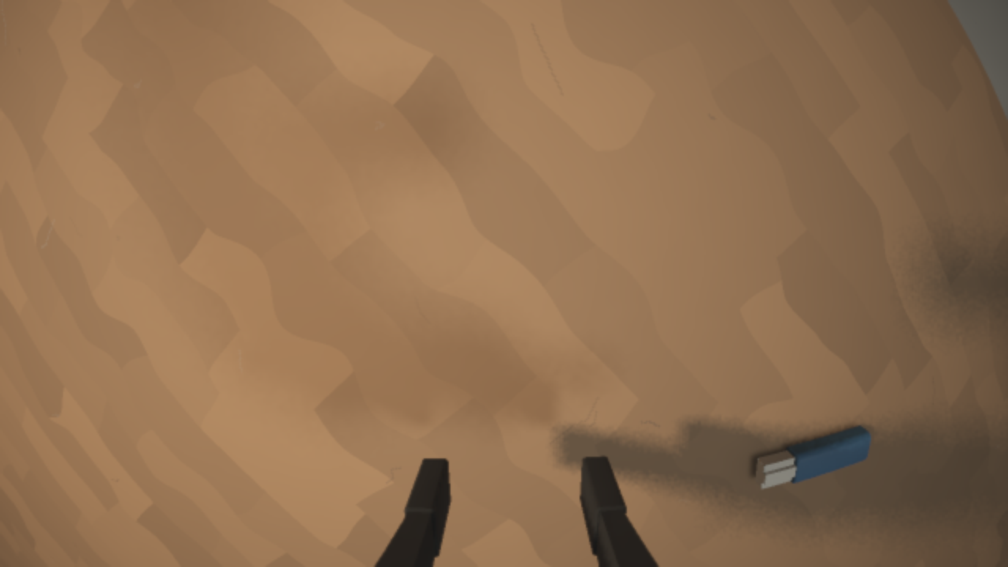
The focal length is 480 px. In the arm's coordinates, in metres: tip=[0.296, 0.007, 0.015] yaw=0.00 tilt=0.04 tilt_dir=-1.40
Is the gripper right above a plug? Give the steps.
Plug: at (815, 457)
Going straight down, the gripper lands at: (513, 416)
Gap right in the image: about 0.124 m
Gap up in the image: about -0.024 m
Image right, in the arm's axes = (cos(yaw), sin(yaw)) = (cos(0.00), sin(0.00)) = (1.000, 0.000)
Image up, in the arm's axes = (-sin(yaw), cos(yaw)) = (0.000, 1.000)
Move = gap right * image right + gap up * image up = 0.124 * (1.000, 0.000) + (-0.024) * (0.000, 1.000) = (0.124, -0.024) m
New position = tip + move = (0.296, 0.007) + (0.124, -0.024) = (0.420, -0.017) m
Length of the move = sqrt(0.124^2 + (-0.024)^2) = 0.126 m
Lined up (within 0.02 m)? 0.126 >= 0.02, so no
